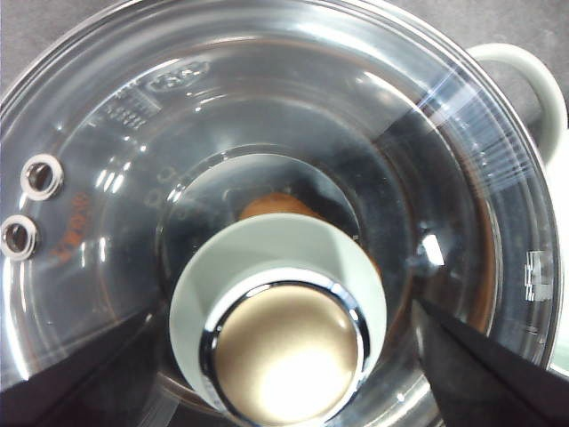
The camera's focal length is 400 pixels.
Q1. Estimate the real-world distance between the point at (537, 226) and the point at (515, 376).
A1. 11 cm.

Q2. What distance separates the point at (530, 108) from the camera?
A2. 31 cm.

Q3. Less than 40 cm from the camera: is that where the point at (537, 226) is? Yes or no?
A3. Yes.

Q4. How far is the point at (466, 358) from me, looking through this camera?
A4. 9 cm.

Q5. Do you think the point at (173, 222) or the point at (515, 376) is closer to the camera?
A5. The point at (515, 376).

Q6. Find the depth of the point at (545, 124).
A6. 19 cm.

